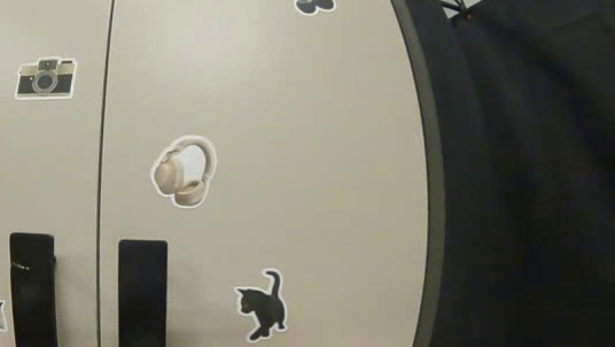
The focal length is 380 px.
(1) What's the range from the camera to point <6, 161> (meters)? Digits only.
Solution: 0.201
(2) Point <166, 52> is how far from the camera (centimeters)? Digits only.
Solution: 25.7
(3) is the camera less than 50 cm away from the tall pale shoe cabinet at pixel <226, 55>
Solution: yes
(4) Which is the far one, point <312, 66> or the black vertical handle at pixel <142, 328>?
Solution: point <312, 66>
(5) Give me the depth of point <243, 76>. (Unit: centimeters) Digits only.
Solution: 27.3
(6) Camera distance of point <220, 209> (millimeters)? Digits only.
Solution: 250
